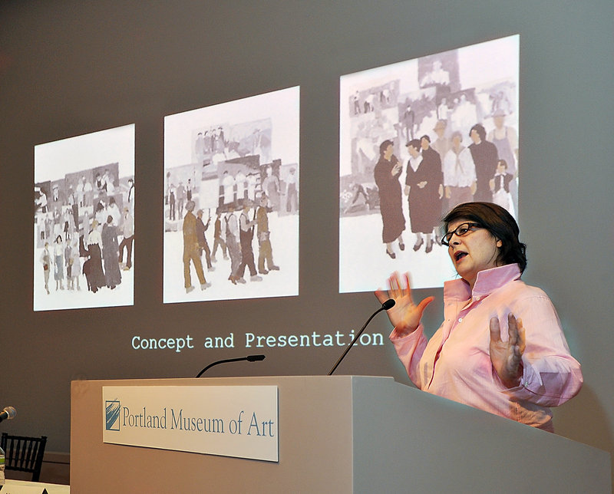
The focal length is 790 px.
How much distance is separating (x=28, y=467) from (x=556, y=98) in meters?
4.00

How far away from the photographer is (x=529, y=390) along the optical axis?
92.4 inches

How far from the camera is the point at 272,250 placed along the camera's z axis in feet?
14.3

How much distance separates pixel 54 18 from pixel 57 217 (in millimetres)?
1453

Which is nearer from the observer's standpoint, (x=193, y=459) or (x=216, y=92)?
(x=193, y=459)

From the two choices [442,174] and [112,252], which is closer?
[442,174]

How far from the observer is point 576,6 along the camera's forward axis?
3.51 metres

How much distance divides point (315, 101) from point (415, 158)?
0.71 m

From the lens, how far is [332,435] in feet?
5.20

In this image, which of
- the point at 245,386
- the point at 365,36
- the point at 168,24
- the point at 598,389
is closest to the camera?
the point at 245,386

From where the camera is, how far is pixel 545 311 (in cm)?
259

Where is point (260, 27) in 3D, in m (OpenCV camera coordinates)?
(-0.27, -1.27, 4.57)

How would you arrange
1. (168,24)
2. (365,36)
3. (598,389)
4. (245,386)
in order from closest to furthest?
1. (245,386)
2. (598,389)
3. (365,36)
4. (168,24)

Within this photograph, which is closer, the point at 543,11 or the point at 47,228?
the point at 543,11

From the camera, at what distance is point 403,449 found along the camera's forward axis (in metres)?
1.65

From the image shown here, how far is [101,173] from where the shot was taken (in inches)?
204

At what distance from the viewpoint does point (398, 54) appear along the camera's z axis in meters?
4.00

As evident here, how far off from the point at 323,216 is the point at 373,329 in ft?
2.18

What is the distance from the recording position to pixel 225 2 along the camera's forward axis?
4.74 meters

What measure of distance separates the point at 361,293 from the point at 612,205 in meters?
1.28

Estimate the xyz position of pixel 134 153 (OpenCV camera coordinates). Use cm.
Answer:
(-110, -59, 502)

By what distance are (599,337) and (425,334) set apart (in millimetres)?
798

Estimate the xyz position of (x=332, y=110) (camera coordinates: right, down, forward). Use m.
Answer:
(0.14, -0.72, 4.19)
